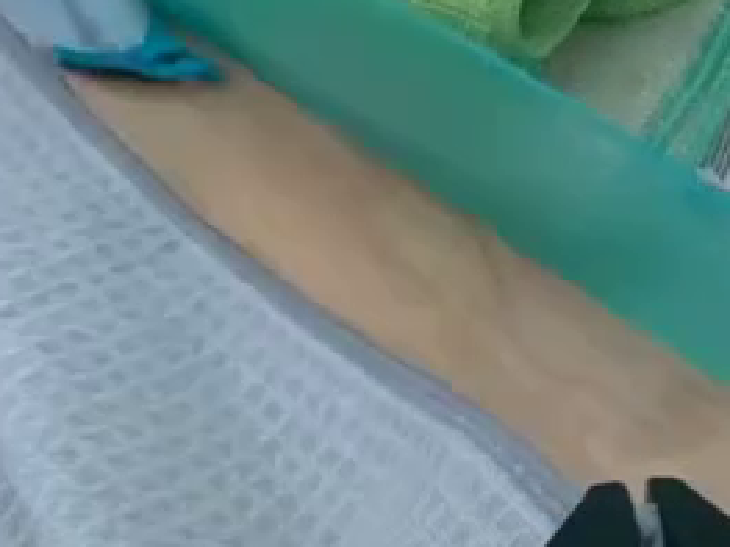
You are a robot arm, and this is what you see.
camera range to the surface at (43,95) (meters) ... 0.259
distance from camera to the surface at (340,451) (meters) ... 0.195
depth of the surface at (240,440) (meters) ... 0.202
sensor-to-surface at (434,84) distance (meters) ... 0.202
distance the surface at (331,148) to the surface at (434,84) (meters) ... 0.063
